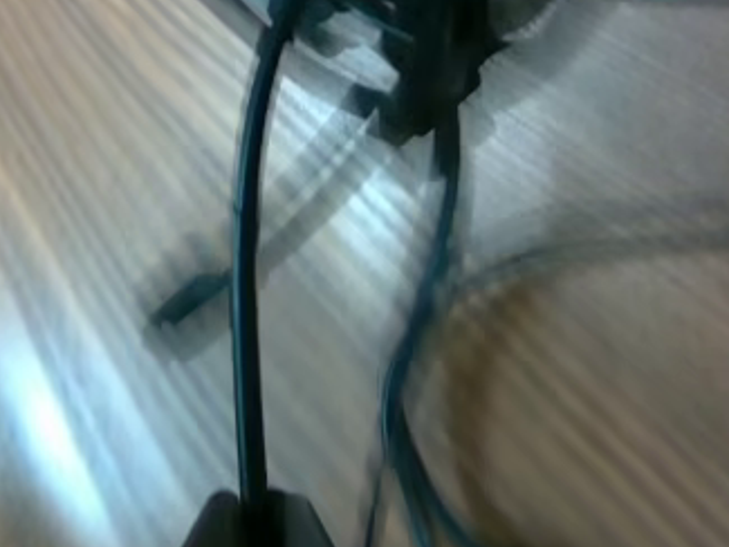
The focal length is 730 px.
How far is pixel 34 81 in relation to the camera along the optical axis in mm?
246

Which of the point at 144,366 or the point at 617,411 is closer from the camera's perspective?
the point at 617,411

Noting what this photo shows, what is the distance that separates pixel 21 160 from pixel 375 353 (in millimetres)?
144

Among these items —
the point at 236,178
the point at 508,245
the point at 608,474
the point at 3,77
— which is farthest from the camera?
the point at 3,77

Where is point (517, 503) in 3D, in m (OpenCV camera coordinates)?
(0.032, 0.050, 0.164)

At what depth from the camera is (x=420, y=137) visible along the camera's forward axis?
0.197 metres

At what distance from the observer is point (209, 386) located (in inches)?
7.52

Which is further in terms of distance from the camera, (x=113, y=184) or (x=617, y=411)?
(x=113, y=184)

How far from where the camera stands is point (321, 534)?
0.080 metres

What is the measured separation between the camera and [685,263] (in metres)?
0.171

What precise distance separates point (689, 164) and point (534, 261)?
0.133ft

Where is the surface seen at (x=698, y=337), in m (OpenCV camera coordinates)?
(0.070, 0.013, 0.165)

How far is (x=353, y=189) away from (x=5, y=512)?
134mm

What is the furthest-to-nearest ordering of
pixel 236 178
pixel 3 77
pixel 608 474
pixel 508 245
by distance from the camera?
pixel 3 77, pixel 236 178, pixel 508 245, pixel 608 474

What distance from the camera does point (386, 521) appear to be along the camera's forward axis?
16.9 centimetres

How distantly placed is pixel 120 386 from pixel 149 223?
50mm

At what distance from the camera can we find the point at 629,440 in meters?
0.162

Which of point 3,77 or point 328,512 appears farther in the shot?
point 3,77

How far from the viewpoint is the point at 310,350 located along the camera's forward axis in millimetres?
187

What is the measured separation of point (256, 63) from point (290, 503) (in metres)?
0.161

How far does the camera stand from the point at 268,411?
0.185m

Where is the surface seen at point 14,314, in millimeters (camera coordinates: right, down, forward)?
(-110, 13, 216)

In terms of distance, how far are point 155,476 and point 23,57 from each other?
0.164 m
